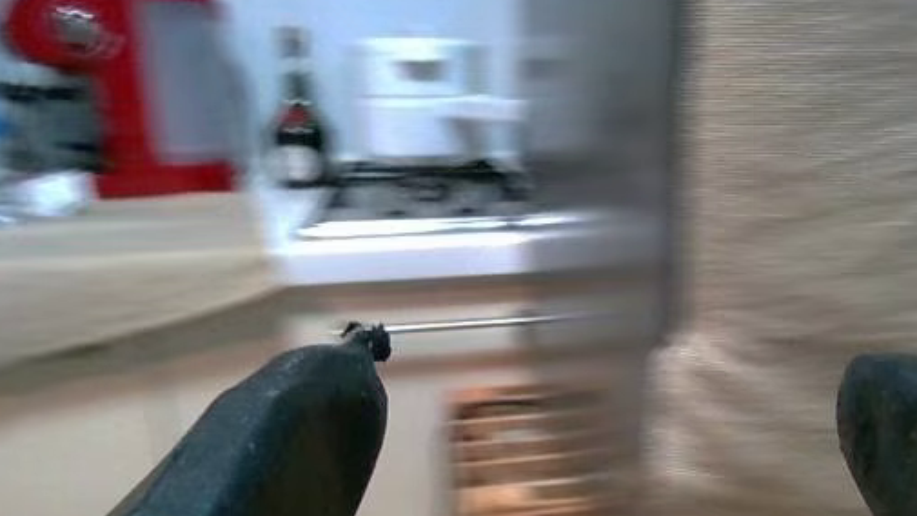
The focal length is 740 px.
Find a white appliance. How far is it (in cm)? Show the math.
Pixel: (427, 113)
Endpoints: (439, 39), (439, 166)
Span in pixels = 166 − 39 = 127 px
True span ≈ 16.3 cm
Distance from the camera = focal length × true span ÷ span in pixels = 740 × 16.3 ÷ 127 = 95.0 cm
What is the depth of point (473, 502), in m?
0.605
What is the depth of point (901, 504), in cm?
8.8
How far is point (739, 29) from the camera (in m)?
0.284
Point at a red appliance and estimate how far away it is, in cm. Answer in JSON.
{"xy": [144, 44], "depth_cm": 90.9}
